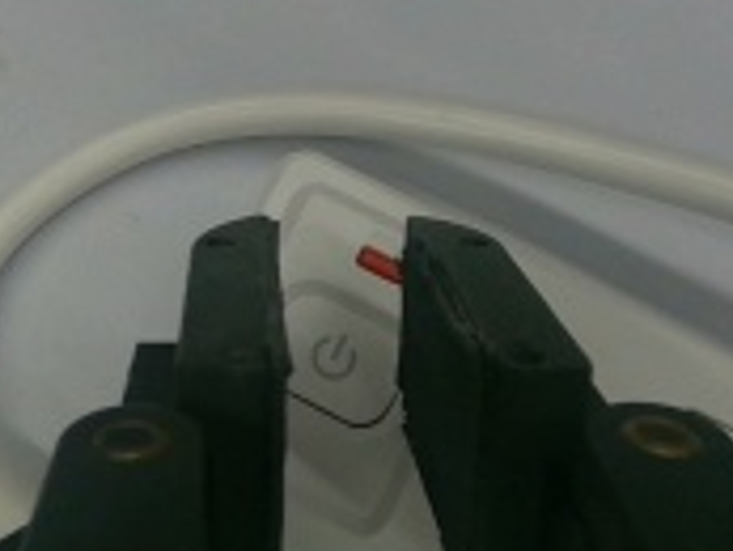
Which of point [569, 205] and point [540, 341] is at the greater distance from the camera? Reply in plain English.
Point [569, 205] lies farther out.
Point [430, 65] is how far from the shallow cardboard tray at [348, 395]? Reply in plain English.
I don't see a shallow cardboard tray.
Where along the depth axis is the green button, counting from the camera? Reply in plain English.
I'd need a view that shows the green button, and this one doesn't.
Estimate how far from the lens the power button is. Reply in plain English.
I'd say 11.5 centimeters.
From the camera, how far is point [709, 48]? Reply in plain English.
16.2 centimeters or so.
